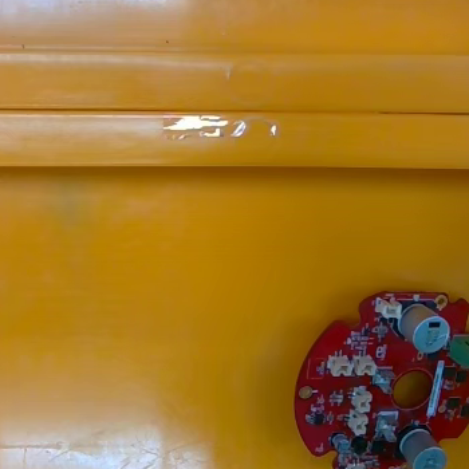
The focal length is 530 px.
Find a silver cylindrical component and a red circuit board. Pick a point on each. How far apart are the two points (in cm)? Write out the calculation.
Silver cylindrical component: pixel (426, 330), depth ≈ 20.5 cm
Red circuit board: pixel (322, 405), depth ≈ 22.6 cm
Gap in the image plane ≈ 5.2 cm
Depth gap = 22.6 − 20.5 = 2.1 cm
Straight-line distance = √(gap in the image plane² + depth gap²) = √(5.2² + 2.1²) = 5.6 cm
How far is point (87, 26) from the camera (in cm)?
19.5
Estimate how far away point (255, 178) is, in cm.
21.2
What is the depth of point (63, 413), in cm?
24.0
